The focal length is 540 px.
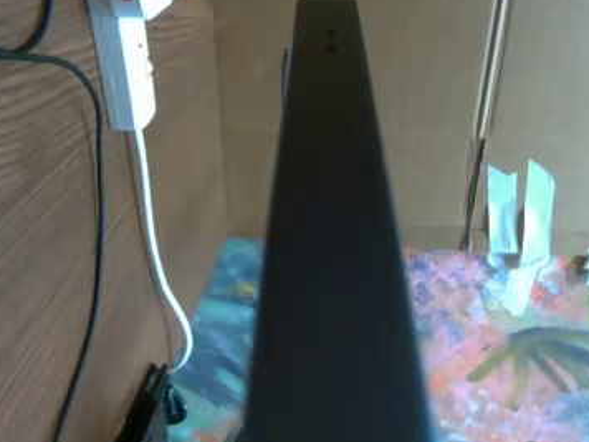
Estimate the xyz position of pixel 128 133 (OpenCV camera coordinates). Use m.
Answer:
(-0.161, -0.086, 0.537)

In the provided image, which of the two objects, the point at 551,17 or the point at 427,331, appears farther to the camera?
the point at 427,331

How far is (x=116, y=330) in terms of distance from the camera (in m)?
0.537

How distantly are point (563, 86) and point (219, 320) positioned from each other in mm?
782

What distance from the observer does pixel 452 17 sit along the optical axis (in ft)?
2.614

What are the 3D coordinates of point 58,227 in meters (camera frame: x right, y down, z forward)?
(-0.178, 0.005, 0.420)

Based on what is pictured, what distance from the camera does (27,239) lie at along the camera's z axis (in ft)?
1.255

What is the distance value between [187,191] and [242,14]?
29.9 centimetres

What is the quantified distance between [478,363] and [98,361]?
0.867 metres

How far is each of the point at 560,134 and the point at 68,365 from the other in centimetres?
80.2

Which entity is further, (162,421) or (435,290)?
(435,290)

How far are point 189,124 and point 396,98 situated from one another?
1.119 feet

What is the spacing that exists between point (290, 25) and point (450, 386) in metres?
0.824

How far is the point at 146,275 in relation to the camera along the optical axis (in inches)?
23.95

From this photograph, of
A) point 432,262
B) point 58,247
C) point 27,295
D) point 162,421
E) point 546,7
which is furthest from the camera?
point 432,262

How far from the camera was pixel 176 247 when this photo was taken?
70.3 cm

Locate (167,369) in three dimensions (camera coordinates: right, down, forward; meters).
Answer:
(-0.149, 0.177, 0.655)

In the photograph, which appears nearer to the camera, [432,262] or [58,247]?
[58,247]

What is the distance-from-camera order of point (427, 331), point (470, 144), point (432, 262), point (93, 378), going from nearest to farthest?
point (93, 378), point (470, 144), point (432, 262), point (427, 331)

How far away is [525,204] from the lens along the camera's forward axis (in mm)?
939

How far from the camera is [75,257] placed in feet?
1.472

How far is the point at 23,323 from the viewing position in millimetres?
384

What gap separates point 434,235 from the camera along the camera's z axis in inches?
38.75
